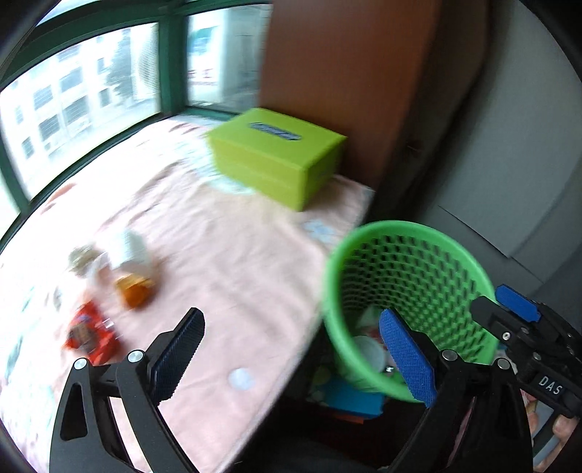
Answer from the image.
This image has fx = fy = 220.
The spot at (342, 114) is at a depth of 35 cm.
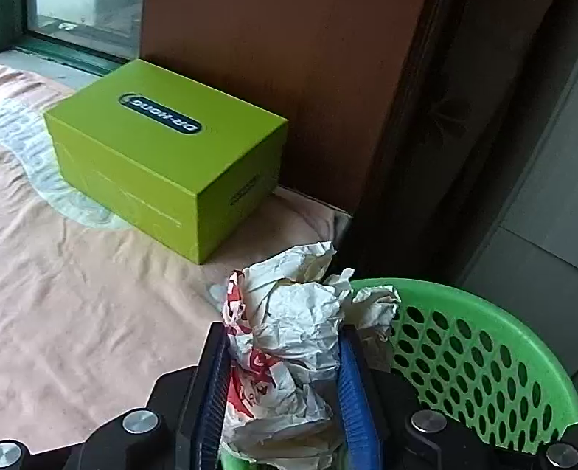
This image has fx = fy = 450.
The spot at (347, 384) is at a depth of 10 cm.
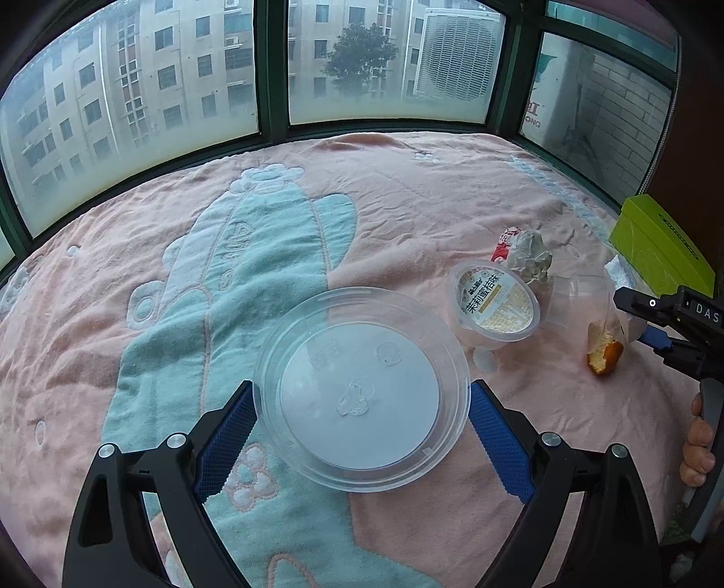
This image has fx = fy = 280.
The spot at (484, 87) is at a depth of 52 cm.
